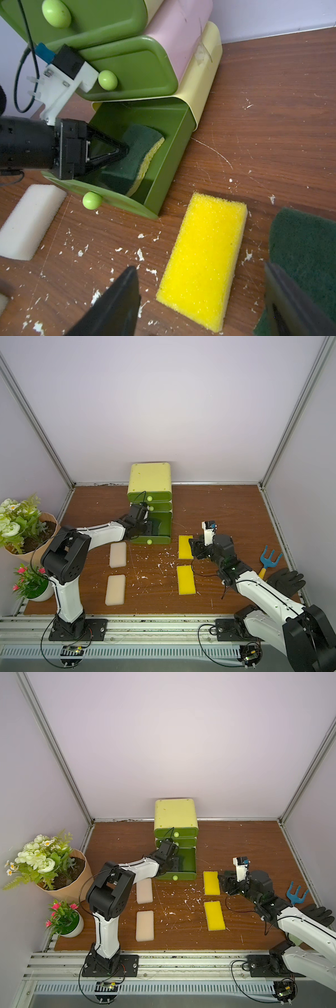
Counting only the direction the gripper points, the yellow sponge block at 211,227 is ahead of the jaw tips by 11 cm.
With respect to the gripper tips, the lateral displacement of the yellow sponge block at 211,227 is 2 cm right.
